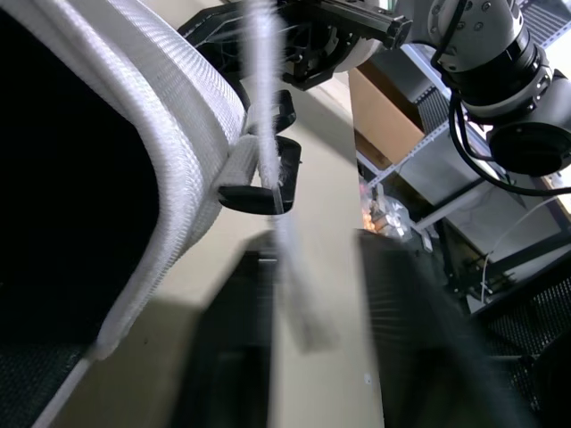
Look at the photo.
The photo places point (423, 28) at a depth of 0.234 meters.
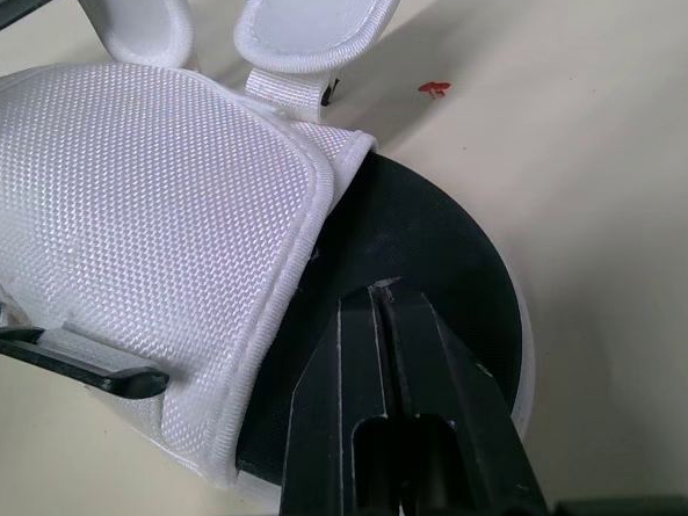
The photo places the black sole near (462, 254) at a depth of 0.119 meters.
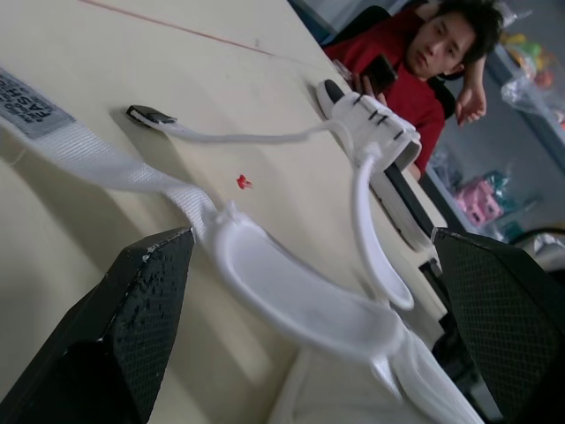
The photo places the narrow strap near (97, 155) at a depth of 0.131 meters.
